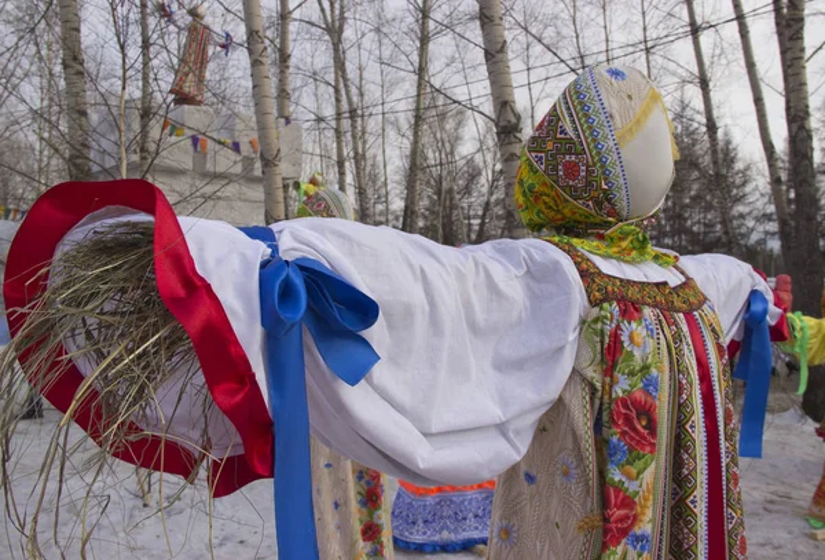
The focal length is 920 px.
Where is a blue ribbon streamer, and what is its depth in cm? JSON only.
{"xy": [755, 374], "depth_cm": 212.0}
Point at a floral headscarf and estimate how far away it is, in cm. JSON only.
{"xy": [600, 164], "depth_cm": 175.8}
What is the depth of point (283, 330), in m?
1.29
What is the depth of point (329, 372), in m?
1.34
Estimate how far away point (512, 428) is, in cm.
150.9
